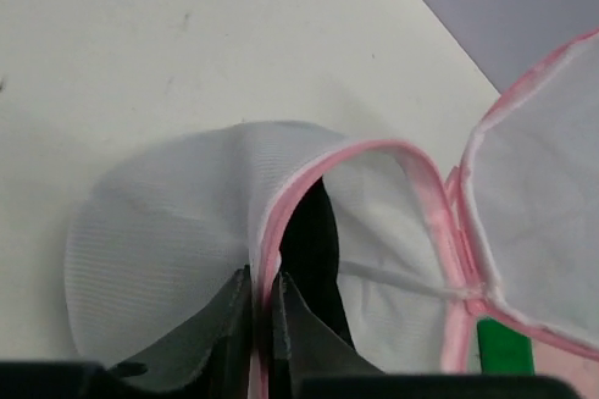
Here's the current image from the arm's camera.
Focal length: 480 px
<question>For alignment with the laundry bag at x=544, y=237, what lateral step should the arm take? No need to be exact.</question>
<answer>right: 0.13 metres</answer>
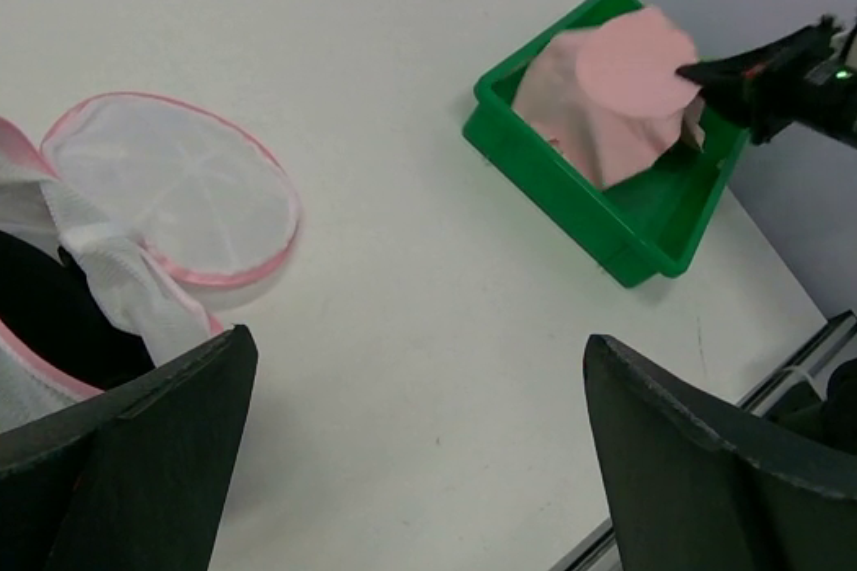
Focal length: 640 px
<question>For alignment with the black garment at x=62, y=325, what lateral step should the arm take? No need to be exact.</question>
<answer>left: 0.18 metres</answer>
